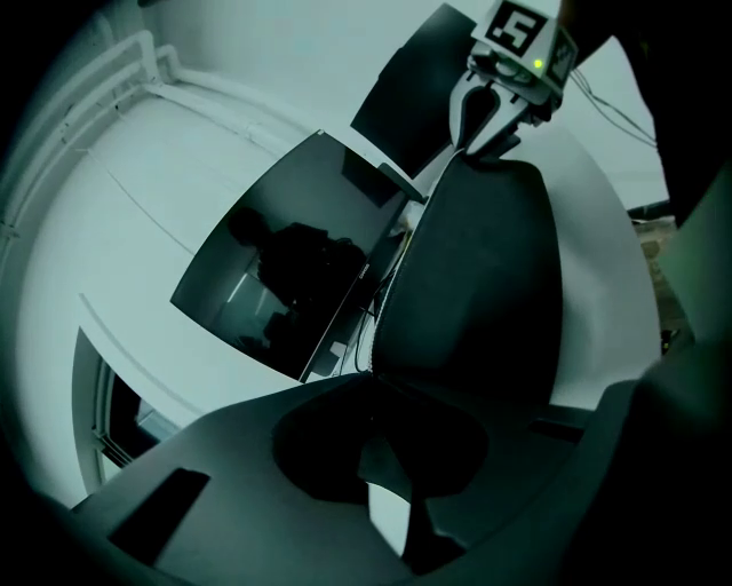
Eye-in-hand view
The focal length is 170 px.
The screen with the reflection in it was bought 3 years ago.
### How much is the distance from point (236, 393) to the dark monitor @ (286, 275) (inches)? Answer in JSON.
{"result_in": 18.7}

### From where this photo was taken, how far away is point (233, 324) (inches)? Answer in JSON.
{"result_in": 12.2}

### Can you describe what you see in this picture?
A dim, greenish fisheye view shows a desk with dark screens against a pale wall, a large dark panel on the desk, and a second gripper with a square black-and-white marker on it.

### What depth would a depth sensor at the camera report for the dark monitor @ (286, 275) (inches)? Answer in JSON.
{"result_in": 14.3}

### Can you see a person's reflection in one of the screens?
Yes, a dark silhouette.

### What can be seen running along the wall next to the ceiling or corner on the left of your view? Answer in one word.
Pipes

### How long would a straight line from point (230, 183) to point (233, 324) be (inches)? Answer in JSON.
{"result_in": 23.1}

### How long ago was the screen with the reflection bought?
3 years ago

